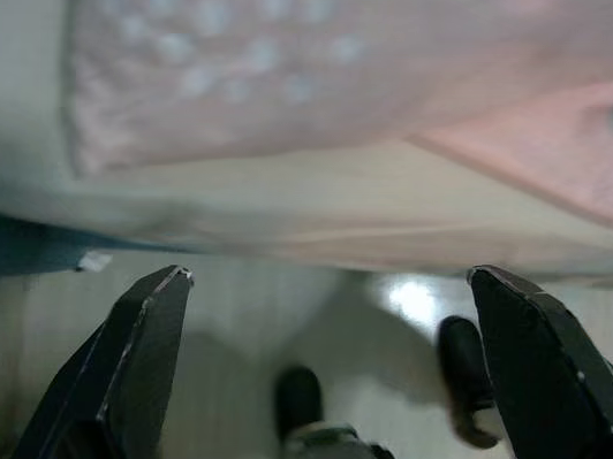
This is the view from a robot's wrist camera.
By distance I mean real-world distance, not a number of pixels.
The estimated distance from point column 393, row 22 to point column 328, row 51 is 1.1 inches.
The distance from point column 445, row 209 to point column 462, row 239 is 1.3 inches.
The distance between the lens and point column 328, row 51 is 7.9 inches.
Looking through the camera, point column 445, row 209 is about 11.3 inches away.
The nearer to the camera, of point column 365, row 415 and point column 462, row 239, is point column 462, row 239.
Measured in 3D, the distance from point column 347, row 191 to point column 462, row 207 is 2.8 inches.
